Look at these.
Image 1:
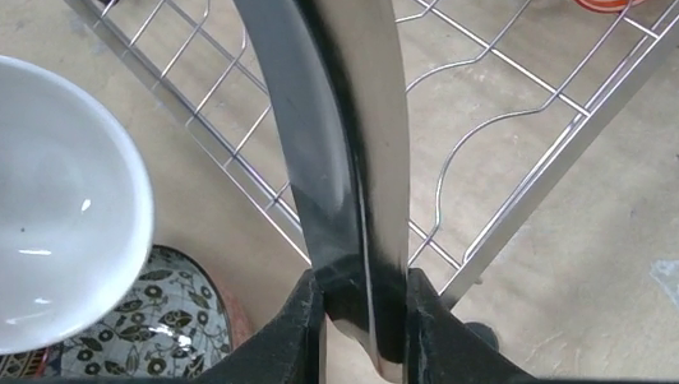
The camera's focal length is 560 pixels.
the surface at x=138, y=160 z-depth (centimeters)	22.3
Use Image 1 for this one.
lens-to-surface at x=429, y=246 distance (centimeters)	28.6
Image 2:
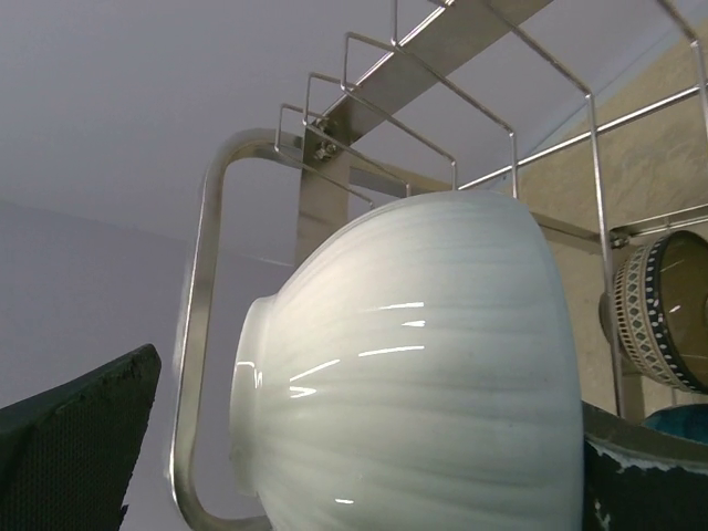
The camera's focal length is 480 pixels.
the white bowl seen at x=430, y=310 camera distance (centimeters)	9.0
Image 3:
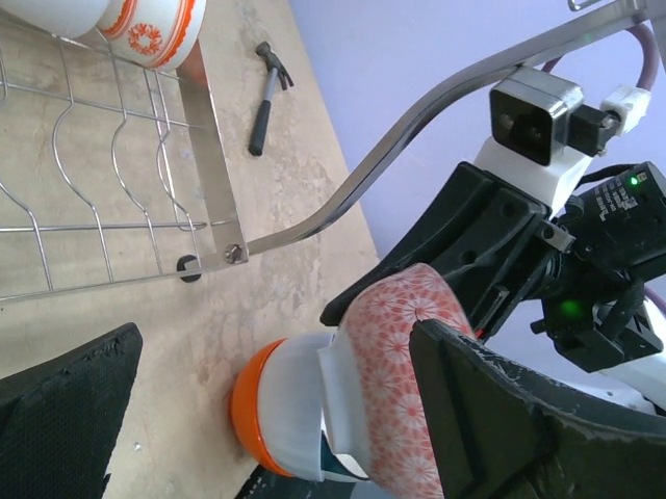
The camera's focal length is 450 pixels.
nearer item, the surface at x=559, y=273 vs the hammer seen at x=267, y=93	surface at x=559, y=273
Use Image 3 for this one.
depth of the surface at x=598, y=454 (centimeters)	6.4
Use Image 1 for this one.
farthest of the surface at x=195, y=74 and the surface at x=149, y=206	surface at x=195, y=74
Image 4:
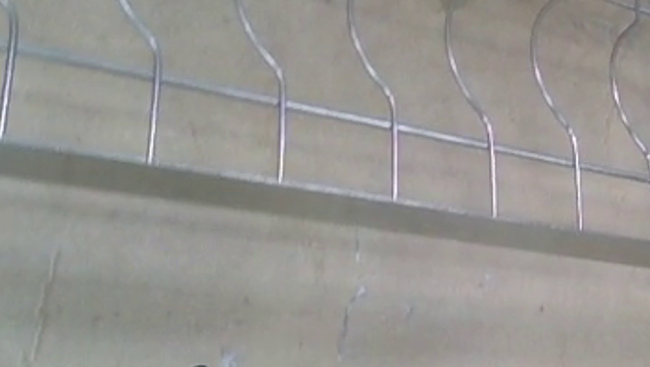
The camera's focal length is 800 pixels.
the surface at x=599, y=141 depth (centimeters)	36.6
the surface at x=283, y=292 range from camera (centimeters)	29.6
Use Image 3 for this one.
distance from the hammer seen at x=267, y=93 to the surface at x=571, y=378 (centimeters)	65.1
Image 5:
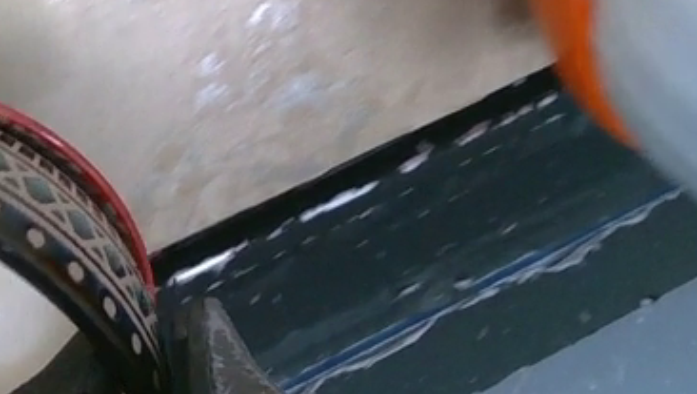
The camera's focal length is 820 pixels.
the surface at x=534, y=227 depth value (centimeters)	28.6
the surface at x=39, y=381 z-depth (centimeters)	10.1
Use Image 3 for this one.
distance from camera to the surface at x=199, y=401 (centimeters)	35.9
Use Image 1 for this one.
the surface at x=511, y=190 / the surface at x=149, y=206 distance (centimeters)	16.9
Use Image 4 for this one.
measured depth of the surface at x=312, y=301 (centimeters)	29.9
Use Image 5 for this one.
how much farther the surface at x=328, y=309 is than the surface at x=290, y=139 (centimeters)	3.6
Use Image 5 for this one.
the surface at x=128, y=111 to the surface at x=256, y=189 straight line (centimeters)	4.7
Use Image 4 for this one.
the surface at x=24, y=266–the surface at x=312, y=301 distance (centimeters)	9.3
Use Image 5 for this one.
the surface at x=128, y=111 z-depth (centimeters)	19.7
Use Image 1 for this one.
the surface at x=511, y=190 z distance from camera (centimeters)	27.4
